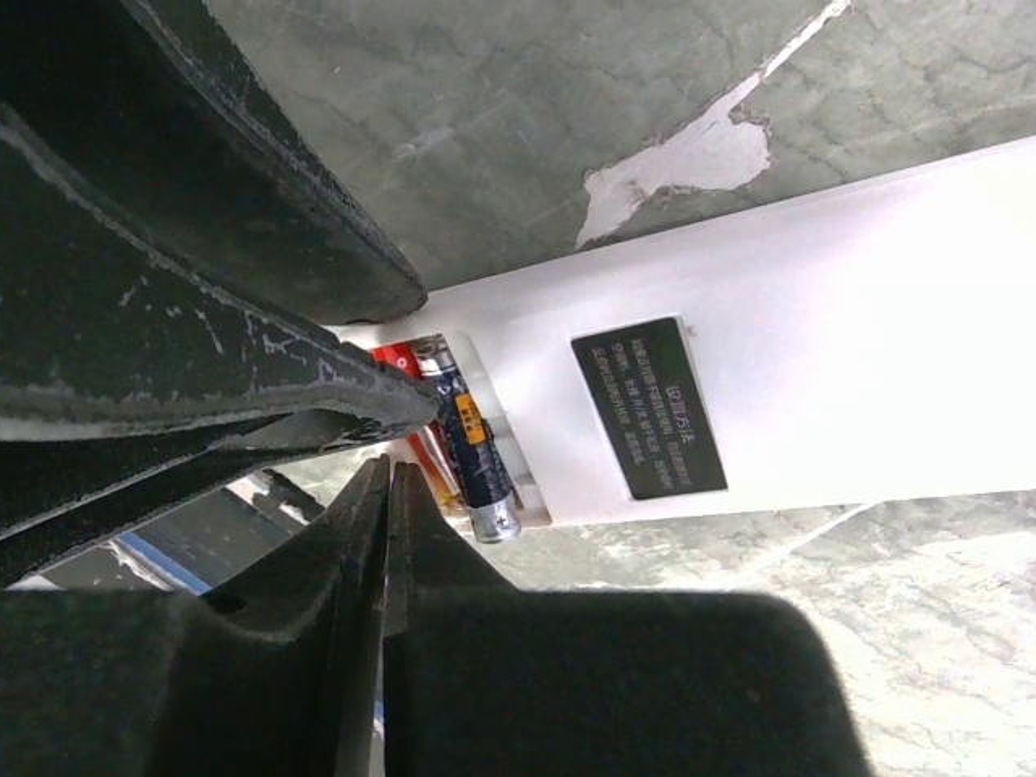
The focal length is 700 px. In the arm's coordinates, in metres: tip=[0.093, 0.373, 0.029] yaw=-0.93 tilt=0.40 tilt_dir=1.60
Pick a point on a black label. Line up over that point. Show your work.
Black label: at (635, 363)
Going straight down, the gripper lands at: (416, 423)
Offset right in the picture ≈ 0.044 m
Offset up in the picture ≈ 0.039 m
Picture right, in the arm's axes = (cos(yaw), sin(yaw)) = (cos(-0.93), sin(-0.93)) = (0.598, -0.802)
Picture up, in the arm's axes = (-sin(yaw), cos(yaw)) = (0.802, 0.598)
Move = offset right × picture right + offset up × picture up = 0.044 × (0.598, -0.802) + 0.039 × (0.802, 0.598) = (0.058, -0.012) m
New position = tip + move = (0.093, 0.373) + (0.058, -0.012) = (0.151, 0.361) m
Distance to move = √(0.058² + (-0.012)²) = 0.059 m
Lined up before the move (within 0.02 m)? 0.059 ≥ 0.02, so no
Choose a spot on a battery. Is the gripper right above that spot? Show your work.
Battery: at (468, 441)
Going straight down, the gripper lands at: (416, 423)
Offset right in the picture ≈ 0.017 m
Offset up in the picture ≈ 0.015 m (measured in the arm's xy plane; from this camera angle, the point appears below the landing spot)
Picture right, in the arm's axes = (cos(yaw), sin(yaw)) = (cos(-0.93), sin(-0.93)) = (0.598, -0.802)
Picture up, in the arm's axes = (-sin(yaw), cos(yaw)) = (0.802, 0.598)
Move = offset right × picture right + offset up × picture up = 0.017 × (0.598, -0.802) + 0.015 × (0.802, 0.598) = (0.022, -0.005) m
New position = tip + move = (0.093, 0.373) + (0.022, -0.005) = (0.115, 0.368) m
Distance to move = √(0.022² + (-0.005)²) = 0.023 m
Lined up (within 0.02 m)? 0.023 ≥ 0.02, so no
